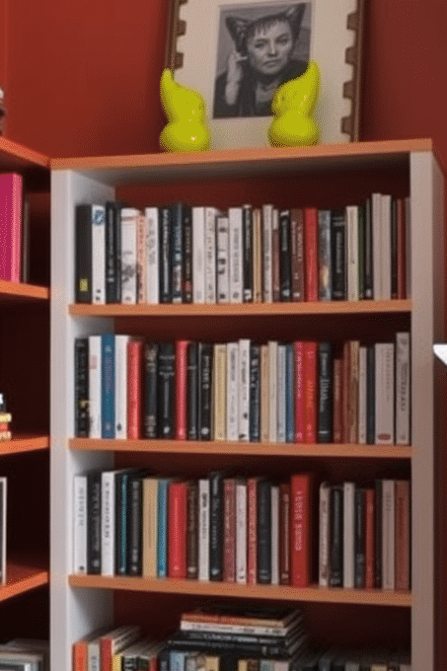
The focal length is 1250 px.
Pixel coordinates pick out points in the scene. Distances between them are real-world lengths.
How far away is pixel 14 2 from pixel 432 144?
120 cm

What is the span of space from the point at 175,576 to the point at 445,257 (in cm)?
94

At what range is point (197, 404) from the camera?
271 cm

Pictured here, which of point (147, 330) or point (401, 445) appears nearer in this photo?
point (401, 445)

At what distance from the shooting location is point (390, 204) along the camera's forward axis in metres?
2.61

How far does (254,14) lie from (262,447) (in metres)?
1.04

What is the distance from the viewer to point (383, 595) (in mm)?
2559

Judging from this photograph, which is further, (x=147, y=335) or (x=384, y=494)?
(x=147, y=335)

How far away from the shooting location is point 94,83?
10.2 ft

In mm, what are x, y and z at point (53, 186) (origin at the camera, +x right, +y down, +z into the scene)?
(-379, -334, 2788)

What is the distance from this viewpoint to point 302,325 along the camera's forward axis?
2.92 metres

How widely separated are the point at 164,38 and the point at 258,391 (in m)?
0.94

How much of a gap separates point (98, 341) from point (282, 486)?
52cm

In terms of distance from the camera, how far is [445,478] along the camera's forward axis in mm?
2806

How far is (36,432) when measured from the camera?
122 inches

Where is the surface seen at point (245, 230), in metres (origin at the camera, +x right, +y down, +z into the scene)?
(0.05, -0.23, 2.70)

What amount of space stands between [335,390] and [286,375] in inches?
4.3

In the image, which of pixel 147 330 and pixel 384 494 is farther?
pixel 147 330

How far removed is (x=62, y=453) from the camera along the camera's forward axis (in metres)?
2.77

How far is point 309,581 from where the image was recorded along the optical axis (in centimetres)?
266

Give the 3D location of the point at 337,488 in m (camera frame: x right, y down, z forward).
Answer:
(0.24, 0.32, 2.64)
